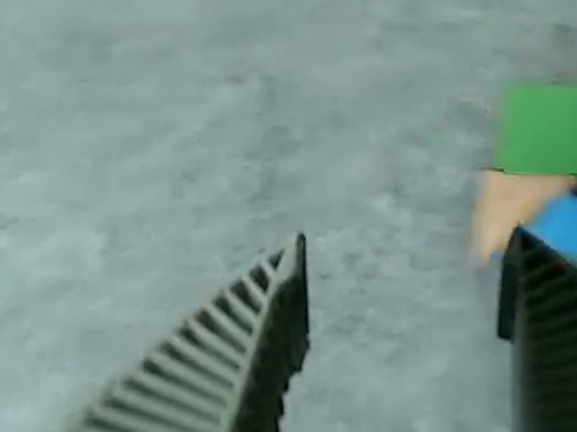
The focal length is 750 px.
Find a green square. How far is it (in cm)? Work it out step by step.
Location: (552, 135)
Edges: (550, 175), (553, 85)
Apparent size = sqrt((553 - 550)^2 + (175 - 85)^2) = 90 px
Actual size ≈ 3.2 cm
Depth = focal length * actual size / apparent size = 750 * 3.2 / 90 = 26.7 cm
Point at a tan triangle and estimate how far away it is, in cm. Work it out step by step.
Location: (511, 199)
Edges: (485, 170), (528, 221)
Apparent size = sqrt((528 - 485)^2 + (221 - 170)^2) = 67 px
Actual size ≈ 2.3 cm
Depth = focal length * actual size / apparent size = 750 * 2.3 / 67 = 25.7 cm
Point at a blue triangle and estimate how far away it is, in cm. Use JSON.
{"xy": [571, 227], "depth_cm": 25.0}
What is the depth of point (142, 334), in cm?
29.4
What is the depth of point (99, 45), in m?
0.34
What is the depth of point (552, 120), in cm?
26.3
